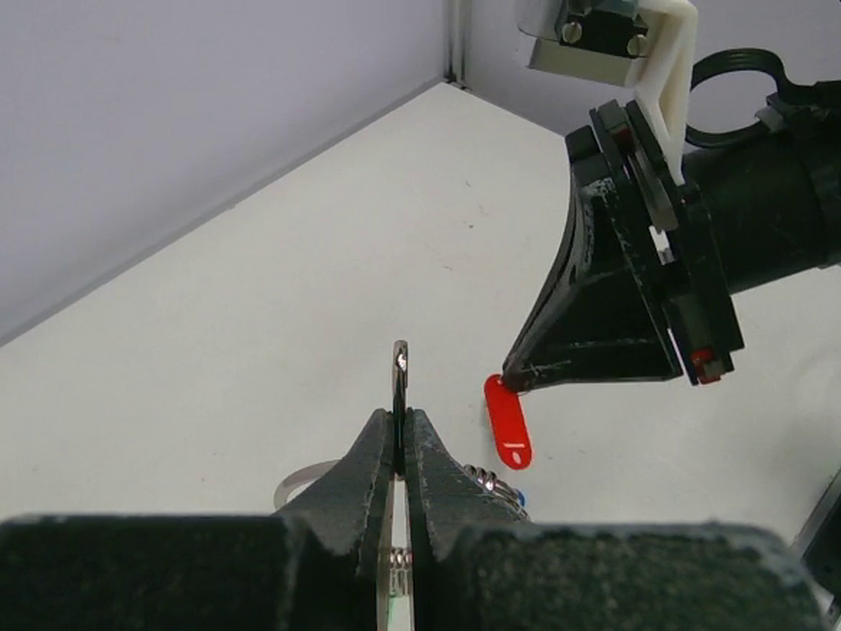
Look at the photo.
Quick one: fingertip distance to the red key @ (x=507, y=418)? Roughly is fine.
14 cm away.
